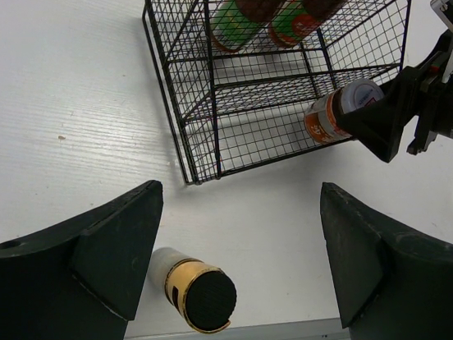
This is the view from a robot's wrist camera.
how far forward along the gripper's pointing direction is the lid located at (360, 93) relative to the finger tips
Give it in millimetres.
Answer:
Roughly 203 mm
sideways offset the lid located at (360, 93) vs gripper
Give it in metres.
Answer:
0.128 m to the right
